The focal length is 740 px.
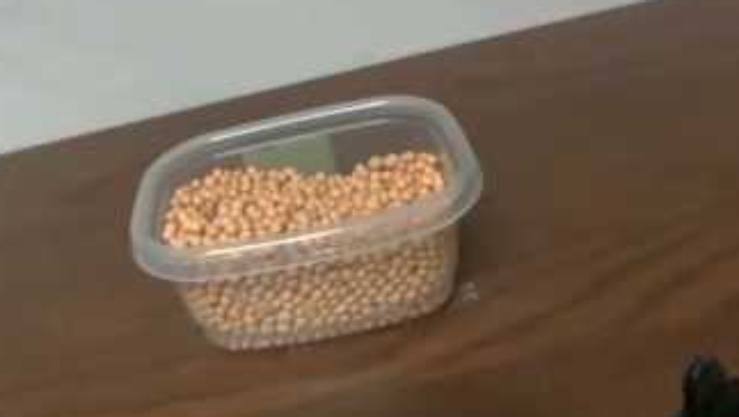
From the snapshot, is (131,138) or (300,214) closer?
(300,214)

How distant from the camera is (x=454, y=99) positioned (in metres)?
0.542

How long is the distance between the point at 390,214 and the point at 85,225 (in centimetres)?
25.8

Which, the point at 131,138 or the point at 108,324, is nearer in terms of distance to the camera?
the point at 108,324

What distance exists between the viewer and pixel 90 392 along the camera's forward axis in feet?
1.134

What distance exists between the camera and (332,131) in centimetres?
39.3

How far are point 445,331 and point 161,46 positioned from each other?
361mm

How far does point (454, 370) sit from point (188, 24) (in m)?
0.376

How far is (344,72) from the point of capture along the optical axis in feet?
2.047

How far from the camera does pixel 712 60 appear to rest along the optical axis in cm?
52.9

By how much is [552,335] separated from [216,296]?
149 mm

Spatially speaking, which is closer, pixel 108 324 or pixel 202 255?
pixel 202 255

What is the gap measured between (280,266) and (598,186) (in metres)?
0.204

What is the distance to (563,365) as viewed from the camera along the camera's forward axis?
0.319 meters

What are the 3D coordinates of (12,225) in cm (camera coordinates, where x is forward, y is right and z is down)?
(49.2, -24.8, 1.2)

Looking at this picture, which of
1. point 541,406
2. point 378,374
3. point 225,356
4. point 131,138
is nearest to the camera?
point 541,406

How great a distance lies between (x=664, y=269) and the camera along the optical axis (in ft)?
1.184

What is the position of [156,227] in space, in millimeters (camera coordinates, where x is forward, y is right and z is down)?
(337, -99, 9)

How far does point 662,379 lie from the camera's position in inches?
12.09

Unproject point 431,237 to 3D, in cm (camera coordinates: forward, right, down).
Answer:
(31.8, 2.5, 1.2)

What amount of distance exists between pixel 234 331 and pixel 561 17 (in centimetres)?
43.4

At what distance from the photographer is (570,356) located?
32.4cm

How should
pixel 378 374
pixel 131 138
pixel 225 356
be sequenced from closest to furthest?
pixel 378 374 → pixel 225 356 → pixel 131 138
